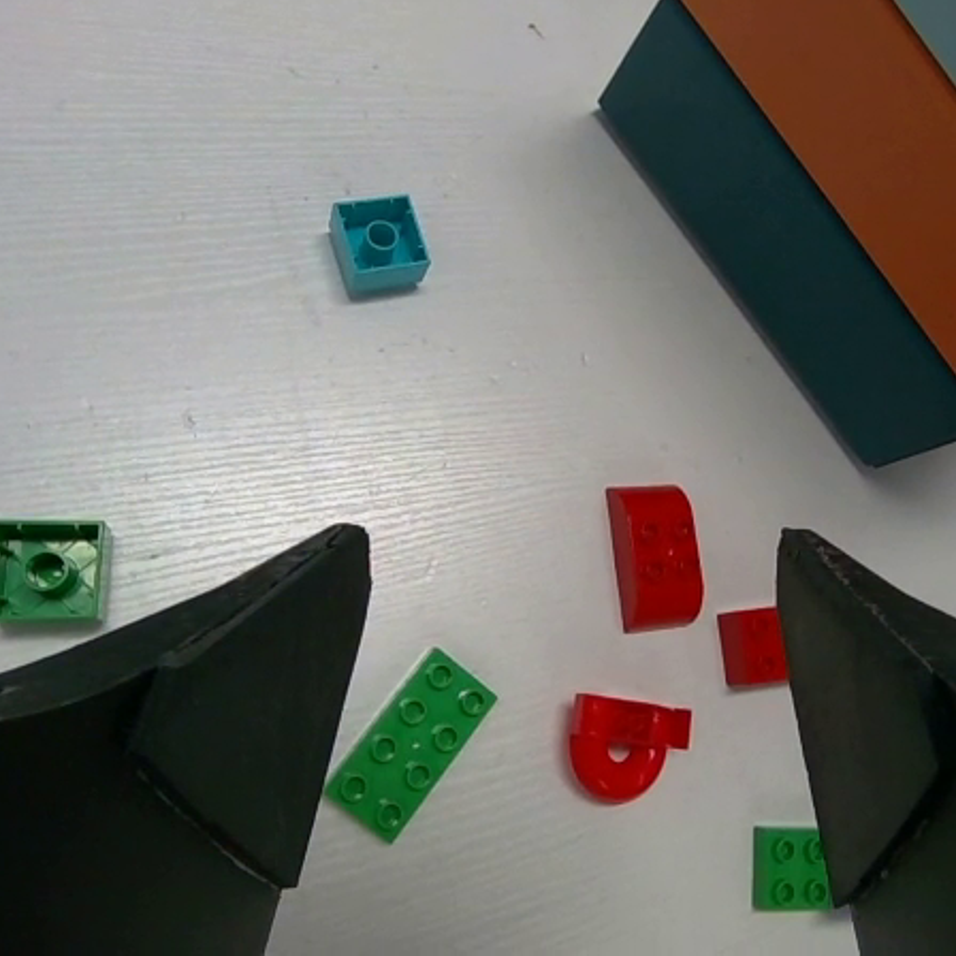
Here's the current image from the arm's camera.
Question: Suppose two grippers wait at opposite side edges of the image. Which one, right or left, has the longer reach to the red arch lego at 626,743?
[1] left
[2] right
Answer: [1]

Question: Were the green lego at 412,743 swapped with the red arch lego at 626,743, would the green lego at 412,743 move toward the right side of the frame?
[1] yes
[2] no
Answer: [1]

